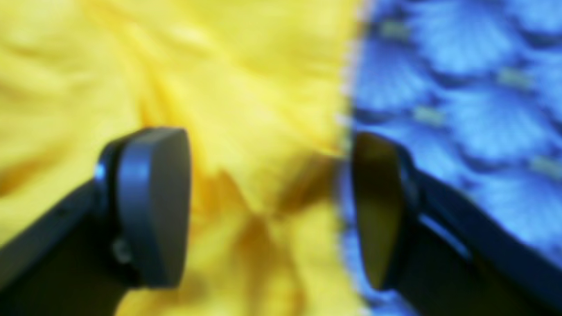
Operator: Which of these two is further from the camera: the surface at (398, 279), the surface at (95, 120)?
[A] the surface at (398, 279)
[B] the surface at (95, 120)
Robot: [B] the surface at (95, 120)
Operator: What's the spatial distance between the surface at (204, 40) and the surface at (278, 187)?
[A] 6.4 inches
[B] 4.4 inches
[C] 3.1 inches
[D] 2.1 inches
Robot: [D] 2.1 inches
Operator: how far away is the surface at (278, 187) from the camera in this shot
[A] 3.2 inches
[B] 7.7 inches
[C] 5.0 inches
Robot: [C] 5.0 inches
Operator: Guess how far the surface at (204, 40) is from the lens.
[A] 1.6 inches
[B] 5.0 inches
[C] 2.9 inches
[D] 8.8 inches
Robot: [B] 5.0 inches
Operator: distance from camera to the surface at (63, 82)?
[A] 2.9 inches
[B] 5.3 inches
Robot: [B] 5.3 inches
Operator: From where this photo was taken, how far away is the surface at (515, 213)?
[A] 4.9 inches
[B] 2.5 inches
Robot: [A] 4.9 inches
